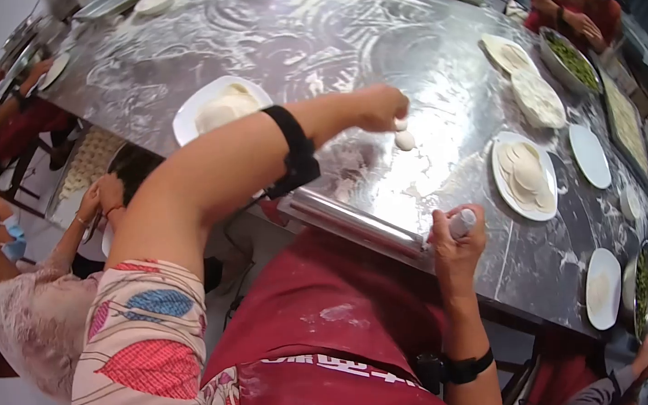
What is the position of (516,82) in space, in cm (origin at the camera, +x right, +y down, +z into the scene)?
(43.9, -27.6, 48.2)

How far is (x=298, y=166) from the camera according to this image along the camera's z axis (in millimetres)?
283

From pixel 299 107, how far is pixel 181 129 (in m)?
0.297

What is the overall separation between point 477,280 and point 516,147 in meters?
0.285

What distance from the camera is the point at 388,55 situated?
54.7cm

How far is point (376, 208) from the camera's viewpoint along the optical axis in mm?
431

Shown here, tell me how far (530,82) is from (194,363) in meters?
0.799

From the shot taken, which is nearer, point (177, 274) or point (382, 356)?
point (177, 274)

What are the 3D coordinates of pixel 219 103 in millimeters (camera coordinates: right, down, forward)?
(-187, -180, 458)

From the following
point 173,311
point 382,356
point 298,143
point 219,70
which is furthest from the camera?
point 219,70

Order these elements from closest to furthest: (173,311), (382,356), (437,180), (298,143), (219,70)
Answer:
(173,311) < (298,143) < (382,356) < (437,180) < (219,70)

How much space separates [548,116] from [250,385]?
2.402 feet

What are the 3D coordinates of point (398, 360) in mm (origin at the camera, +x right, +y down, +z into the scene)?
(101, 212, 324)

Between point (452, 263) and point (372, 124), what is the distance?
0.649 ft

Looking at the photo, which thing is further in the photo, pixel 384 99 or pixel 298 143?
pixel 384 99

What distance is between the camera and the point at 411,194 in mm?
441

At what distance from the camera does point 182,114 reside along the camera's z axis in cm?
45.8

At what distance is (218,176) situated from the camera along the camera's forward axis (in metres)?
0.196

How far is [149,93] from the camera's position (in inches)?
19.88

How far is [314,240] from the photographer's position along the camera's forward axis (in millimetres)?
474

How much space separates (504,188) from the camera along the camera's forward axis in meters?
0.434

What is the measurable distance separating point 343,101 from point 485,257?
34.5 cm

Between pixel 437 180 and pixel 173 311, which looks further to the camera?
pixel 437 180
